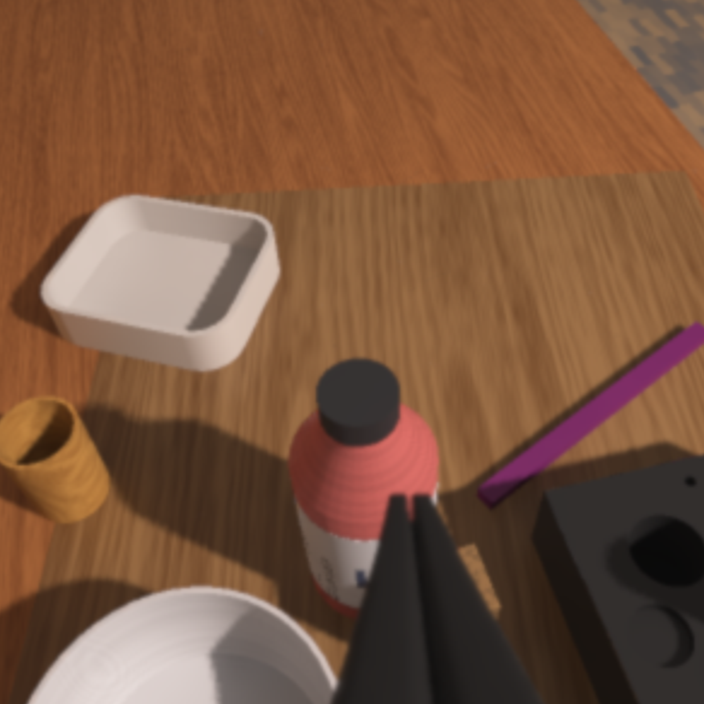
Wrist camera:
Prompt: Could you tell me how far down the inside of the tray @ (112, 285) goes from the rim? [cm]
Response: Approximately 2.8 centimetres

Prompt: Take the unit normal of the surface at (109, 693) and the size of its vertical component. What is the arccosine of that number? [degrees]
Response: Approximately 79°

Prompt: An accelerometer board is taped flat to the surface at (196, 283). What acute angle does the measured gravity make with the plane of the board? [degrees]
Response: Approximately 90°

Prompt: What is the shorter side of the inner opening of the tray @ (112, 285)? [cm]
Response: Approximately 10.1 centimetres

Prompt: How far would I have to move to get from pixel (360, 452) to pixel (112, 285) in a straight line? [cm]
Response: Approximately 29.1 centimetres

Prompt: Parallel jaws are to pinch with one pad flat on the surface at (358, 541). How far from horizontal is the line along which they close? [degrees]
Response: Approximately 0°

